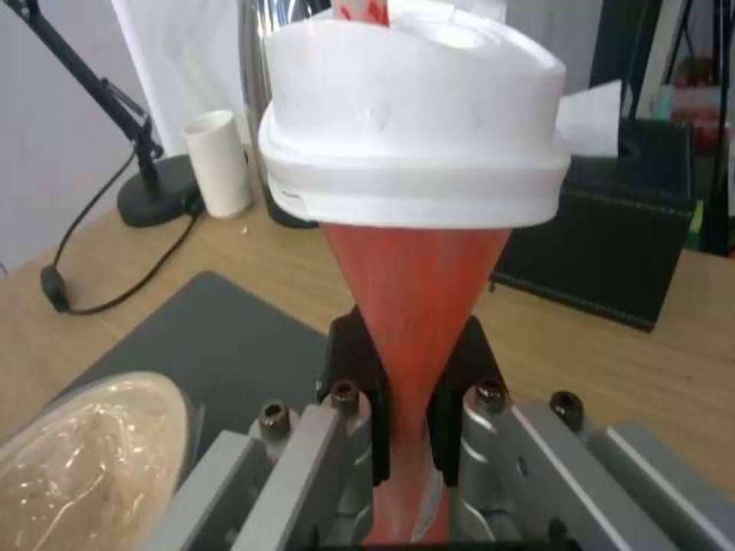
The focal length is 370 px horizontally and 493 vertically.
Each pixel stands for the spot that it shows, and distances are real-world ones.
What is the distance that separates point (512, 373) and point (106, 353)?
42.0 cm

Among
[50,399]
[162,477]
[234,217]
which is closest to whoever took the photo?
[162,477]

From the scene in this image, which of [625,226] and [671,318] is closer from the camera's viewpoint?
[625,226]

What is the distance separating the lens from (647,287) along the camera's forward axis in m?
0.304

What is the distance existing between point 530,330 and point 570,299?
41mm

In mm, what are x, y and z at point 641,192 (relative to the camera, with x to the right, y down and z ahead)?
(222, -53, 304)

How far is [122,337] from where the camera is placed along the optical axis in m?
0.423

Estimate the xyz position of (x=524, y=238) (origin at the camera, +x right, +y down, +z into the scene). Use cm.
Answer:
(14.4, -2.7, 34.5)

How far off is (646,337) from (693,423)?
70 millimetres

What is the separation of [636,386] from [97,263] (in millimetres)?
643

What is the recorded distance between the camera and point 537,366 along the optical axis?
12.98 inches

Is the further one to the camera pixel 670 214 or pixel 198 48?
pixel 198 48

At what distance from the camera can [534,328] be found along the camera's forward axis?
35.7 cm

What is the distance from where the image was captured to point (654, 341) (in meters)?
0.332

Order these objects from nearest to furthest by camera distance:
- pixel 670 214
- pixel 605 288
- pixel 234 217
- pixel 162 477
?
pixel 162 477
pixel 670 214
pixel 605 288
pixel 234 217

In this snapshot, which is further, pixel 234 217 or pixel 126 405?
pixel 234 217

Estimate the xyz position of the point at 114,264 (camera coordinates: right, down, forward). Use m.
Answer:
(-0.351, -0.015, 0.519)

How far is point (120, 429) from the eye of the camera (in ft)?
0.856

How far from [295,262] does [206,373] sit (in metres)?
0.148

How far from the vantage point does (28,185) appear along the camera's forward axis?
75.2 centimetres

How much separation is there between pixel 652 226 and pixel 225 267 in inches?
17.57

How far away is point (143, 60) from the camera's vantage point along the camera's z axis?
2.751ft

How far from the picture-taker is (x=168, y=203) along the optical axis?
1.837 feet
